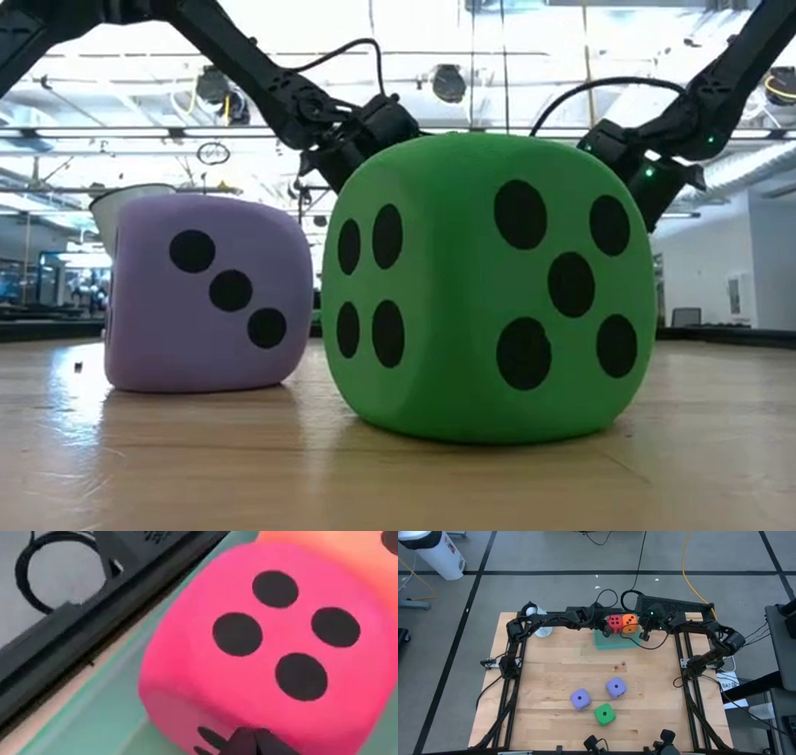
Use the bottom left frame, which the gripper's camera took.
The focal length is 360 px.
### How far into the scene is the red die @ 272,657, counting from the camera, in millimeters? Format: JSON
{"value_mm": 107}

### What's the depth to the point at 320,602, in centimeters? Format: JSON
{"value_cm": 11.7}

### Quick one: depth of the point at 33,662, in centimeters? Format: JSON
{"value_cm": 18.0}

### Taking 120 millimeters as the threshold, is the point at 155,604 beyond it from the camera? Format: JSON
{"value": true}

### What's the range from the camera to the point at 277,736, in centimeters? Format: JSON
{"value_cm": 9.9}

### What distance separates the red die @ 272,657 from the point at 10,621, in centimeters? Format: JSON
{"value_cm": 127.4}

